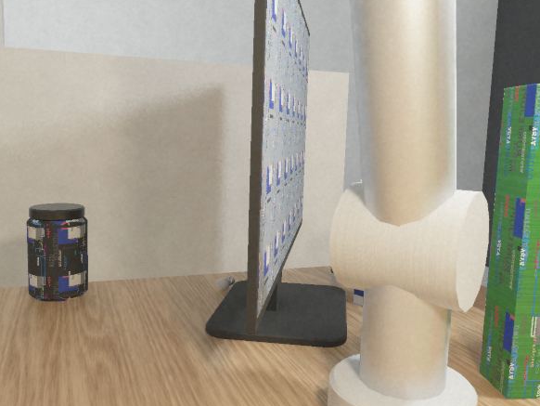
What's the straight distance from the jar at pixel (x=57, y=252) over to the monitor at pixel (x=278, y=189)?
13.6in
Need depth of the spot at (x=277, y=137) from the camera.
20.7in
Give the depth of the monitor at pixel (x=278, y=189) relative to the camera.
22.0in
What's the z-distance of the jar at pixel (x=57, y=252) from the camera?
28.2in
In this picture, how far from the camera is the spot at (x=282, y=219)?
24.1in
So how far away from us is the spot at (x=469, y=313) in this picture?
29.1in
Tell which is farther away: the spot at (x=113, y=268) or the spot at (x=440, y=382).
the spot at (x=113, y=268)
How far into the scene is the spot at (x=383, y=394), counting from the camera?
16.8in
